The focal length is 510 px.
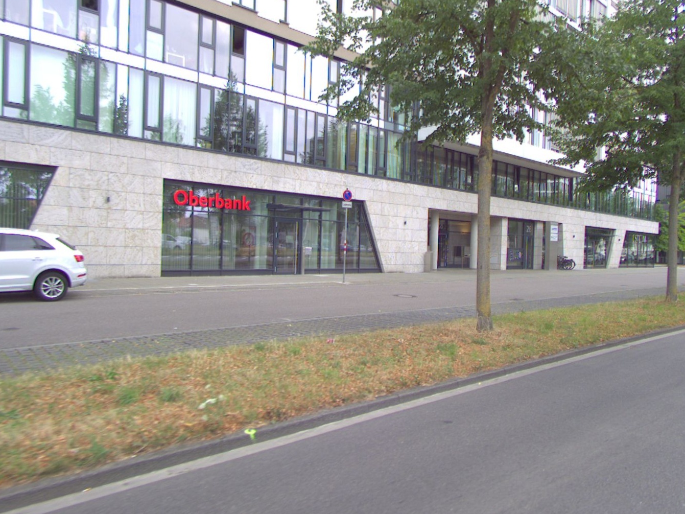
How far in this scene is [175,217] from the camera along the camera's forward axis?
19.1 metres

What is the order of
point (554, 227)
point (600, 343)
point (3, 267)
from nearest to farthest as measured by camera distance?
1. point (600, 343)
2. point (3, 267)
3. point (554, 227)

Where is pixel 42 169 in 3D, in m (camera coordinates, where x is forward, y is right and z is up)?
(15.64, -9.49, 2.66)

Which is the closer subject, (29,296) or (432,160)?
(29,296)

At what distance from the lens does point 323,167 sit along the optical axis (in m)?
23.2

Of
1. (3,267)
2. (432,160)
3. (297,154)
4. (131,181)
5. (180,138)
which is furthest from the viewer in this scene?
(432,160)

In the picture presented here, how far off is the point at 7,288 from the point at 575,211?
38.7m

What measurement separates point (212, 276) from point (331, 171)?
7765 mm

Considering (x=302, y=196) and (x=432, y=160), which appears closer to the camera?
(x=302, y=196)

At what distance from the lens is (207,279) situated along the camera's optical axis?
17.6m

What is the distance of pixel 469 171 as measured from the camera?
36.1 meters

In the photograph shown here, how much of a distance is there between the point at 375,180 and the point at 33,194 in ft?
49.3

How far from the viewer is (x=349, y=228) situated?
28077mm

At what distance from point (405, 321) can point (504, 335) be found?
1.91 meters

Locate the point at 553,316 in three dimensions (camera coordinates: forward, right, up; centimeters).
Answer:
(1088, 443, -119)

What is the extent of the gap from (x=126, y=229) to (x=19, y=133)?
4234mm

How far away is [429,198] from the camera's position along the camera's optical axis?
2808 cm

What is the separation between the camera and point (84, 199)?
16333 millimetres

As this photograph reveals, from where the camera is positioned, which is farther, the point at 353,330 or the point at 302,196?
the point at 302,196

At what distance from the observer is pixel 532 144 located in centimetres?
3067

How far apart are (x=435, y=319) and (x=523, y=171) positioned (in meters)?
31.7

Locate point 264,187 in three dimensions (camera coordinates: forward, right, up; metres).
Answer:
(20.94, -3.27, 2.79)

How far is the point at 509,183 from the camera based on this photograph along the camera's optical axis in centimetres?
3391
